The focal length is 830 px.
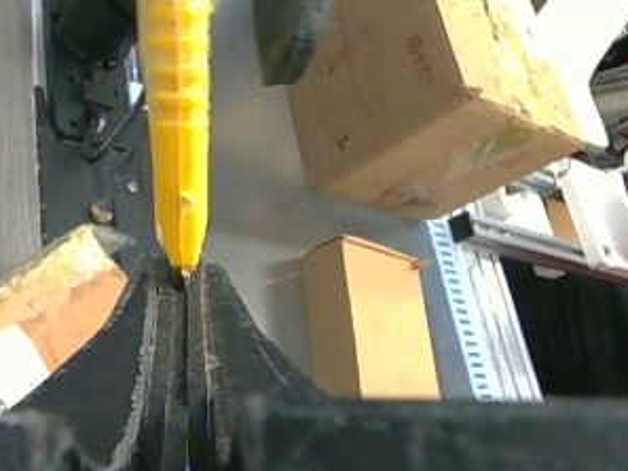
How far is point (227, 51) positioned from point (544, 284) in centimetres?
55.9

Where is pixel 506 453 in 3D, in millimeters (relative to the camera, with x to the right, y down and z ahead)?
(8, 9, 35)

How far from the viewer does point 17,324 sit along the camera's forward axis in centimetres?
42.1

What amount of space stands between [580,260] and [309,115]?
0.470 metres

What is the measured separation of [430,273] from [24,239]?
1.495ft

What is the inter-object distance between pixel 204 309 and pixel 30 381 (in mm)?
335

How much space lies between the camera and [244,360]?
0.312ft

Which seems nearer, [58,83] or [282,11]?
[282,11]

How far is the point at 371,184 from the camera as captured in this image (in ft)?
2.548

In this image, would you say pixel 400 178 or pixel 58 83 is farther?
pixel 400 178

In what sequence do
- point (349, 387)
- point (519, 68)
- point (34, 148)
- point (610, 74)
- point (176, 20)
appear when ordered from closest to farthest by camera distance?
point (176, 20) → point (34, 148) → point (349, 387) → point (519, 68) → point (610, 74)

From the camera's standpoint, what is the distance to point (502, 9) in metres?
0.780

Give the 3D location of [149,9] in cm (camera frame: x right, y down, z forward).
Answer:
(-2.4, -3.3, 11.9)

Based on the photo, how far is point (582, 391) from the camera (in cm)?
112.5

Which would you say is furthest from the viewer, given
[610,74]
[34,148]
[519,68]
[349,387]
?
[610,74]

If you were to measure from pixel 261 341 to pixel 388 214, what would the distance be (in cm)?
75.5

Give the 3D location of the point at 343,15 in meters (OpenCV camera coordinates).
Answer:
(0.027, -0.201, 0.759)

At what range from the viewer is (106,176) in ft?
1.981

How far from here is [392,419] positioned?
0.036 m

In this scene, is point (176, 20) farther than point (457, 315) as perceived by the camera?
No

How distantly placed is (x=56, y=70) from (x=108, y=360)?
1.805 ft

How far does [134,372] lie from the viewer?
0.090 m

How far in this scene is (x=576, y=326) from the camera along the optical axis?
115.9 centimetres
